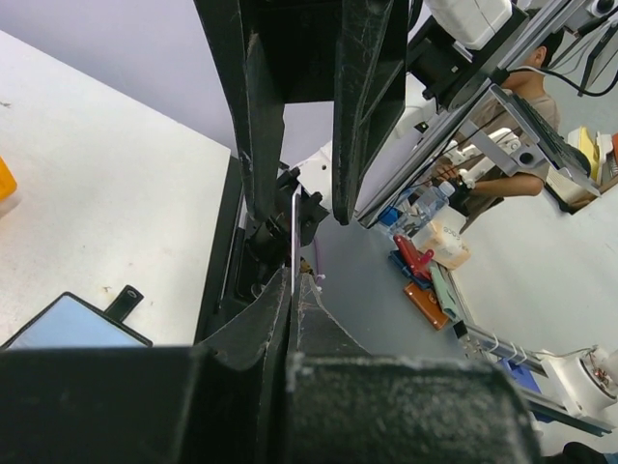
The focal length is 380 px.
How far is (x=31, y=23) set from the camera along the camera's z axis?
639mm

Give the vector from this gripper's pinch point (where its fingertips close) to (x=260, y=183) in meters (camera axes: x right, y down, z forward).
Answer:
(-0.014, -0.038, 0.003)

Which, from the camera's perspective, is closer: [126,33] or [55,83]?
[55,83]

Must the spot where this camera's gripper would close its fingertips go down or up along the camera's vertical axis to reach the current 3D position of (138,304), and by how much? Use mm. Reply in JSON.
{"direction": "down", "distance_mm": 59}

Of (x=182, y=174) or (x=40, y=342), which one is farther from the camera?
(x=182, y=174)

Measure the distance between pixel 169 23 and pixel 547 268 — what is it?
2388 mm

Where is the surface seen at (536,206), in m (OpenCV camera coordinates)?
(1.506, -0.197, 2.471)

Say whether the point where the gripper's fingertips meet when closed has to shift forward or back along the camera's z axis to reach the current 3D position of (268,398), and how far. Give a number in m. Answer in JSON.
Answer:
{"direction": "back", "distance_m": 0.094}

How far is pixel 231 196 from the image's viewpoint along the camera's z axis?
0.661 meters

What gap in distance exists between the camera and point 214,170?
26.90 inches

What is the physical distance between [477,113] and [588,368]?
1.971 feet

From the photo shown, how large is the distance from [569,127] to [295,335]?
2987 millimetres

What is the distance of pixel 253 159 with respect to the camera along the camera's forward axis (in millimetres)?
146

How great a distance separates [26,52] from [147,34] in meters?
0.189

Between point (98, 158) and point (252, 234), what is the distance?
0.814ft

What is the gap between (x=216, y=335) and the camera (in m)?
0.086

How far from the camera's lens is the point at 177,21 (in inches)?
25.53

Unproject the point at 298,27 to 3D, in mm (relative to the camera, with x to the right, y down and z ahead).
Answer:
(-4, -90, 163)

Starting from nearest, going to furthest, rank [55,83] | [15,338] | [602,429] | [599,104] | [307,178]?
[15,338] → [307,178] → [55,83] → [602,429] → [599,104]

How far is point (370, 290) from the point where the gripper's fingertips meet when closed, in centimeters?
58.3

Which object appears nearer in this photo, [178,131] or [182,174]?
[182,174]

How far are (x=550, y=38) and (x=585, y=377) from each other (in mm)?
687

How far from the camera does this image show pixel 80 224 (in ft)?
1.465

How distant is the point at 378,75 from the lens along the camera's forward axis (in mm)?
163

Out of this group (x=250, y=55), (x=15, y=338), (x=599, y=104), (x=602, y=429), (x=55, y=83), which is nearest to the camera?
(x=250, y=55)

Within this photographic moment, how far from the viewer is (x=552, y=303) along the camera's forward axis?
7.045 ft

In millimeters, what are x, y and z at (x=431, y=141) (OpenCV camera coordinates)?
(256, -195, 781)
